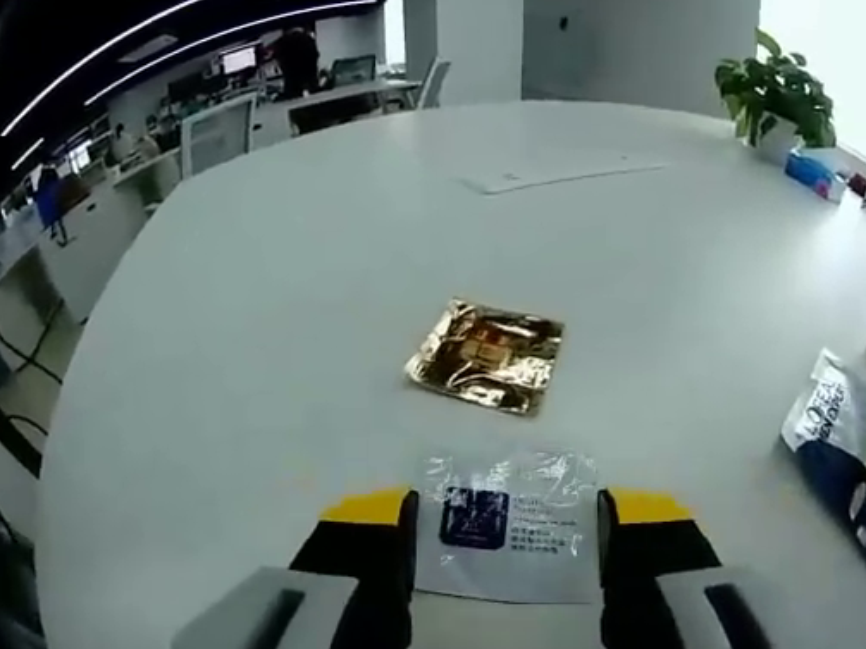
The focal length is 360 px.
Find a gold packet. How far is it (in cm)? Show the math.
Location: (488, 355)
Endpoints: (426, 337), (552, 372)
Size in pixels = √((552 − 426)² + (372 − 337)²) = 131 px
True size ≈ 6.5 cm
Depth = focal length × true size ÷ size in pixels = 360 × 6.5 ÷ 131 = 17.9 cm
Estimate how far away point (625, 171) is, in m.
0.40
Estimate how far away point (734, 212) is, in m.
0.33
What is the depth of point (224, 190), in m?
0.42
